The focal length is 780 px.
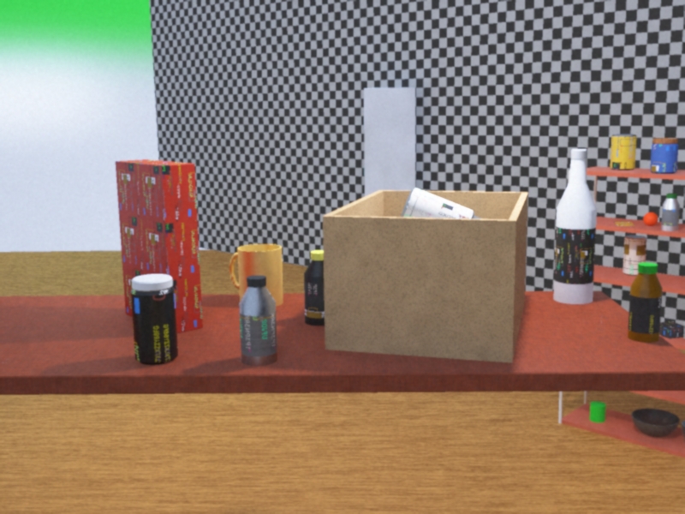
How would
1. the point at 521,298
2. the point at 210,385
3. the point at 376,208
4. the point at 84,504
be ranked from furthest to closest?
the point at 84,504, the point at 376,208, the point at 521,298, the point at 210,385

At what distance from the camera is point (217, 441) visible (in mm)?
2518

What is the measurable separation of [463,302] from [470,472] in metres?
1.233

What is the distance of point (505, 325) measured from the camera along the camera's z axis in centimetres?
118.7

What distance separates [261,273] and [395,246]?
405mm

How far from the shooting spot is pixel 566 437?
251.1 centimetres

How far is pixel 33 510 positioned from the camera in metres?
2.100

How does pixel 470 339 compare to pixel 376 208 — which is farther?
pixel 376 208

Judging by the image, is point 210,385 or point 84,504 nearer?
point 210,385

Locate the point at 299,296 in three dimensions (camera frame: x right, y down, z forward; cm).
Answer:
(-9.1, 8.4, 163.5)

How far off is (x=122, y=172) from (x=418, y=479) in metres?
1.292

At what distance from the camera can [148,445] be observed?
2.500 m

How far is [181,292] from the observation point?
4.506 feet

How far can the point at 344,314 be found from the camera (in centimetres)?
125.4

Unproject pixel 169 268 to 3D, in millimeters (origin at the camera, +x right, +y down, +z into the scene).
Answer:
(-301, 20, 1351)

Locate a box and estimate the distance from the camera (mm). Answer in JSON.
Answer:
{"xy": [161, 231], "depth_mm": 1349}

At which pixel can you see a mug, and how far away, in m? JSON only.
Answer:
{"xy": [259, 266], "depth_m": 1.529}

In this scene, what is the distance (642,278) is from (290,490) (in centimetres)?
127.3

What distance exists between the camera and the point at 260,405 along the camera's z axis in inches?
110.96

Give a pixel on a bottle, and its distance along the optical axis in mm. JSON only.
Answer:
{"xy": [575, 237], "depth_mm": 1517}
